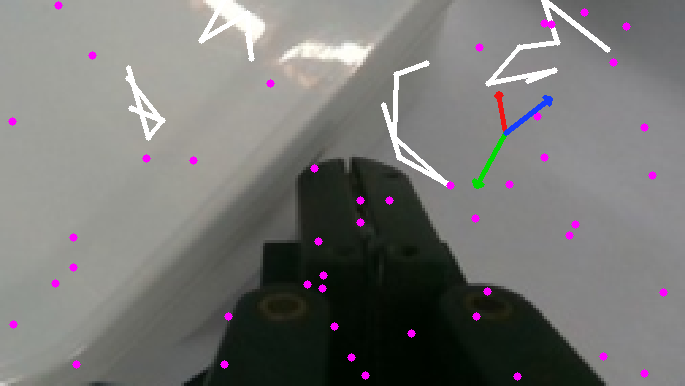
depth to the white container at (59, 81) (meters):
0.16
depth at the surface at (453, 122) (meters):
0.15
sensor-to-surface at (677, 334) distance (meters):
0.13
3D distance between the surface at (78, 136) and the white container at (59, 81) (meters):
0.02
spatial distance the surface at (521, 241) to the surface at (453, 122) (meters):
0.03
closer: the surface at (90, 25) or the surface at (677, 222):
surface at (677, 222)
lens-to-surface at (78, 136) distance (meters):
0.16
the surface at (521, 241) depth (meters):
0.14
